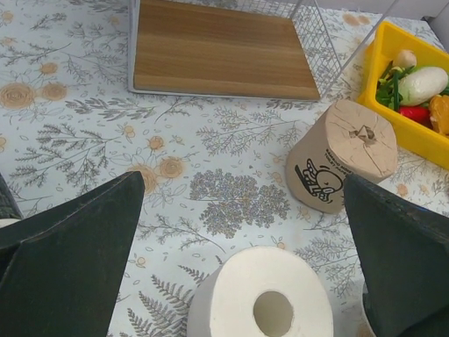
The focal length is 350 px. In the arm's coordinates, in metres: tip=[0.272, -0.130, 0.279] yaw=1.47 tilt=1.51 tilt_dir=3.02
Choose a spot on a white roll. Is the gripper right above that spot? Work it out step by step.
White roll: pixel (265, 299)
Where the gripper would land: (158, 299)
Offset right in the picture ≈ 0.078 m
Offset up in the picture ≈ -0.012 m
Picture right, in the arm's axes = (cos(yaw), sin(yaw)) = (cos(1.47), sin(1.47)) = (0.101, 0.995)
Picture up, in the arm's axes = (-sin(yaw), cos(yaw)) = (-0.995, 0.101)
Move = offset right × picture right + offset up × picture up = 0.078 × (0.101, 0.995) + (-0.012) × (-0.995, 0.101) = (0.020, 0.076) m
New position = tip + move = (0.272, -0.130) + (0.020, 0.076) = (0.292, -0.054) m
Length of the move = √(0.020² + 0.076²) = 0.079 m
Lined up (within 0.02 m)? 0.079 ≥ 0.02, so no
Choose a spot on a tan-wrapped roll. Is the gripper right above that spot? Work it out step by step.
Tan-wrapped roll: pixel (351, 139)
Where the gripper would land: (158, 299)
Offset right in the picture ≈ 0.179 m
Offset up in the picture ≈ 0.161 m
Picture right, in the arm's axes = (cos(yaw), sin(yaw)) = (cos(1.47), sin(1.47)) = (0.101, 0.995)
Picture up, in the arm's axes = (-sin(yaw), cos(yaw)) = (-0.995, 0.101)
Move = offset right × picture right + offset up × picture up = 0.179 × (0.101, 0.995) + 0.161 × (-0.995, 0.101) = (-0.142, 0.194) m
New position = tip + move = (0.272, -0.130) + (-0.142, 0.194) = (0.130, 0.064) m
Length of the move = √((-0.142)² + 0.194²) = 0.240 m
Lined up (within 0.02 m)? 0.240 ≥ 0.02, so no
